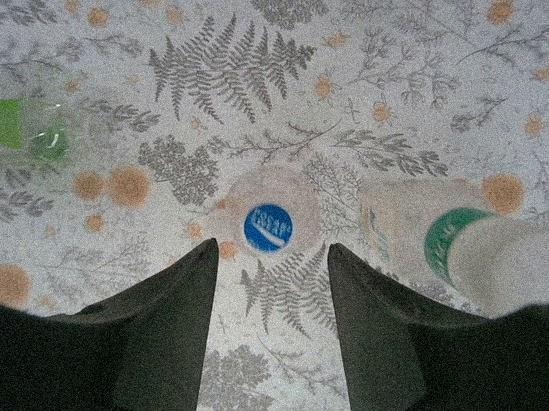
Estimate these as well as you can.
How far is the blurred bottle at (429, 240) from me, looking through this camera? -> 17.1 cm
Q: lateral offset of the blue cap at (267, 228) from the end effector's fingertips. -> left 0.2 cm
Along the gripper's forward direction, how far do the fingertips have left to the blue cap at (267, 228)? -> 1.6 cm
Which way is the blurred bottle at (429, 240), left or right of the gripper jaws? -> right
